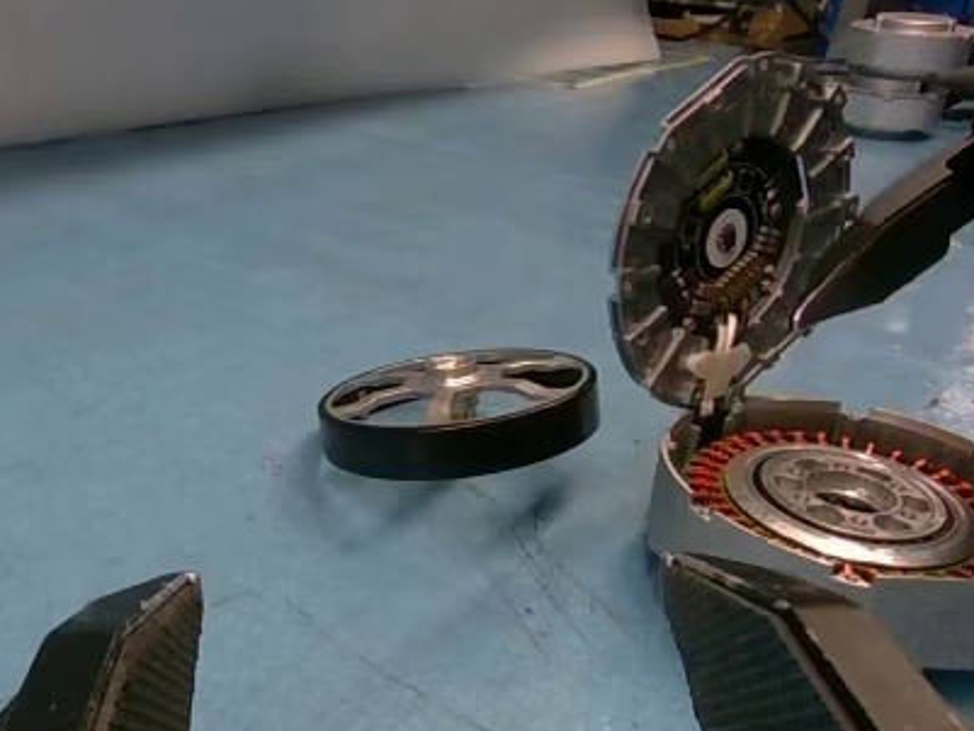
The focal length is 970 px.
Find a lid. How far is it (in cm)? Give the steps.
Location: (737, 205)
Endpoints: (649, 389), (808, 64)
Size in pixels = √((808 - 649)² + (389 - 64)²) = 362 px
True size ≈ 8.8 cm
Depth = focal length · true size / size in pixels = 970 · 8.8 / 362 = 23.6 cm
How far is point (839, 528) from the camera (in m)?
0.232
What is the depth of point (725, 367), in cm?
26.0
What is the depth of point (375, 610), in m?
0.236
